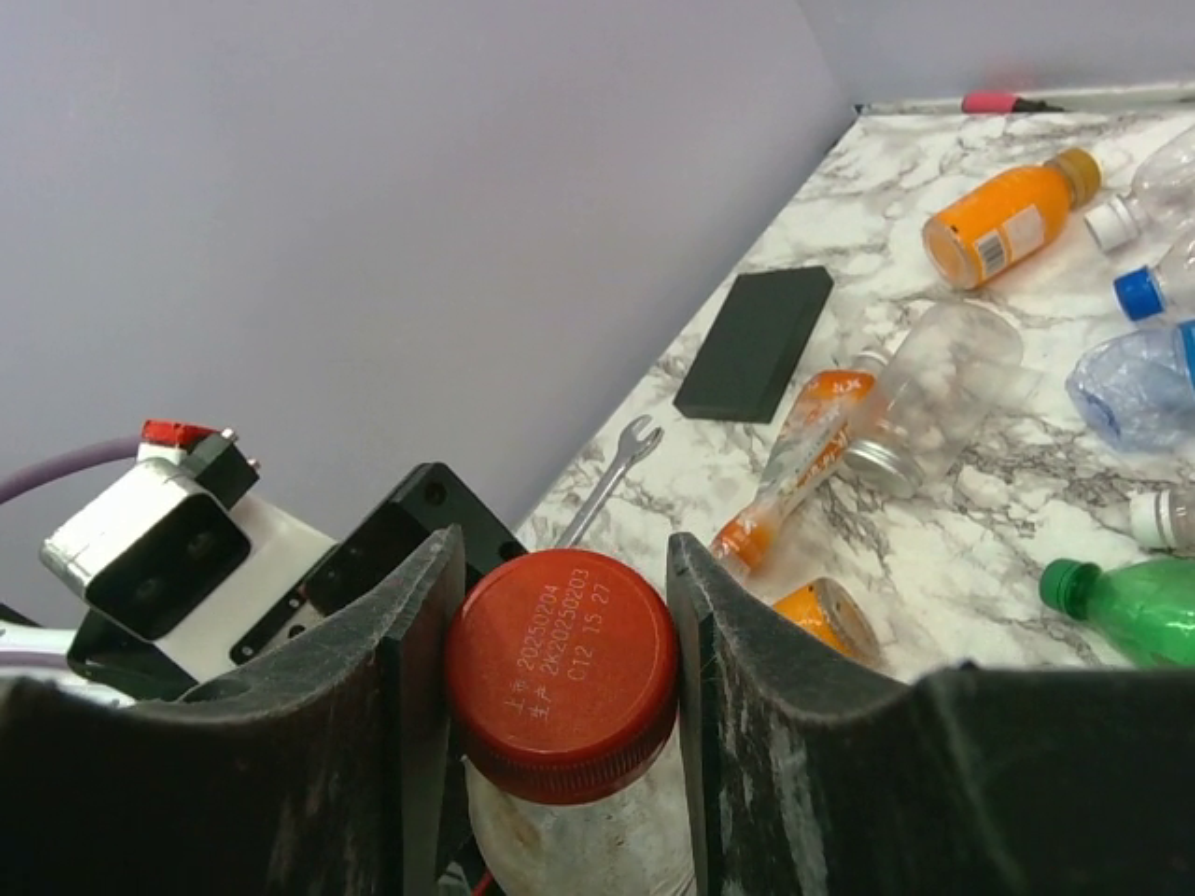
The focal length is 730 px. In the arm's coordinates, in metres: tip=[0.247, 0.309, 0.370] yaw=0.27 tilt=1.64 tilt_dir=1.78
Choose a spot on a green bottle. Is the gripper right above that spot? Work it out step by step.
Green bottle: pixel (1143, 605)
Where the gripper would land: below the image
Offset right in the image ≈ 0.108 m
Offset up in the image ≈ 0.100 m
Image right, in the arm's axes = (cos(yaw), sin(yaw)) = (cos(0.27), sin(0.27)) = (0.964, 0.267)
Image up, in the arm's axes = (-sin(yaw), cos(yaw)) = (-0.267, 0.964)
Move = offset right × image right + offset up × image up = 0.108 × (0.964, 0.267) + 0.100 × (-0.267, 0.964) = (0.077, 0.125) m
New position = tip + move = (0.247, 0.309) + (0.077, 0.125) = (0.324, 0.434) m
Distance to move = √(0.077² + 0.125²) = 0.147 m
Lined up (within 0.02 m)? 0.147 ≥ 0.02, so no
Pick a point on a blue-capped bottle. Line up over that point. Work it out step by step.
Blue-capped bottle: pixel (1130, 387)
Where the gripper would land: below the image
Offset right in the image ≈ 0.161 m
Offset up in the image ≈ 0.226 m
Image right, in the arm's axes = (cos(yaw), sin(yaw)) = (cos(0.27), sin(0.27)) = (0.964, 0.267)
Image up, in the arm's axes = (-sin(yaw), cos(yaw)) = (-0.267, 0.964)
Move = offset right × image right + offset up × image up = 0.161 × (0.964, 0.267) + 0.226 × (-0.267, 0.964) = (0.095, 0.261) m
New position = tip + move = (0.247, 0.309) + (0.095, 0.261) = (0.342, 0.570) m
Distance to move = √(0.095² + 0.261²) = 0.278 m
Lined up before moving (within 0.02 m)? 0.278 ≥ 0.02, so no
